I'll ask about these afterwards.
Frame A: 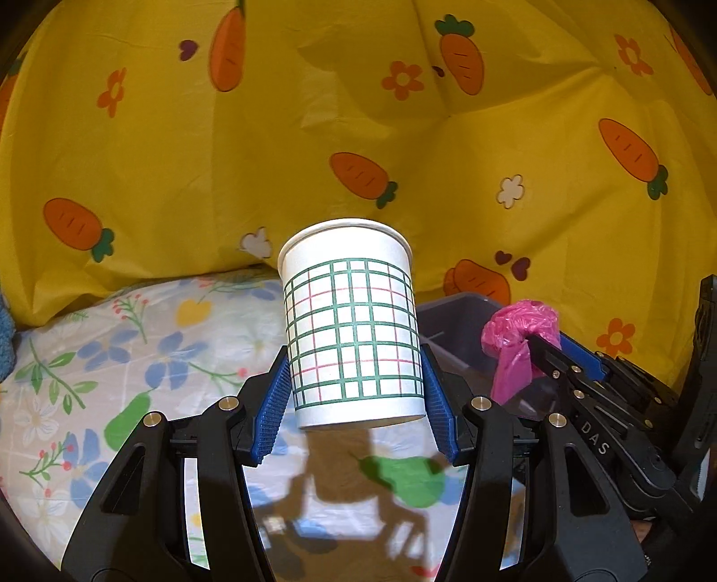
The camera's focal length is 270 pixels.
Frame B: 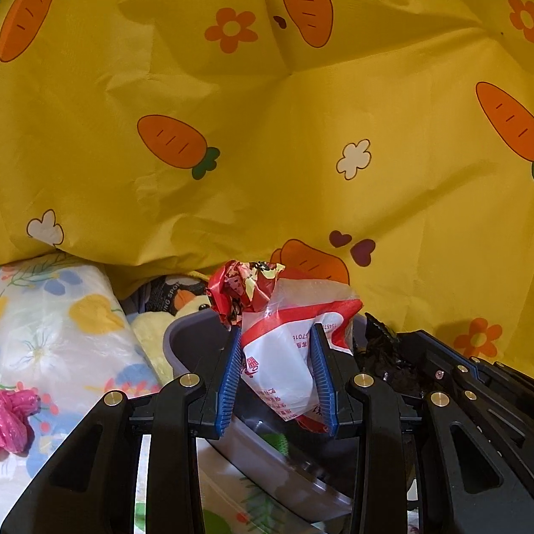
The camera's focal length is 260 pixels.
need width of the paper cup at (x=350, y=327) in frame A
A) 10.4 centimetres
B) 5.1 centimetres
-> B)
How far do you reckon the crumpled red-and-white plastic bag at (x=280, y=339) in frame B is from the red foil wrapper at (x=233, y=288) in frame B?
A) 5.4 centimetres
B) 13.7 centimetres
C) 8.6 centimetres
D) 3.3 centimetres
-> D)
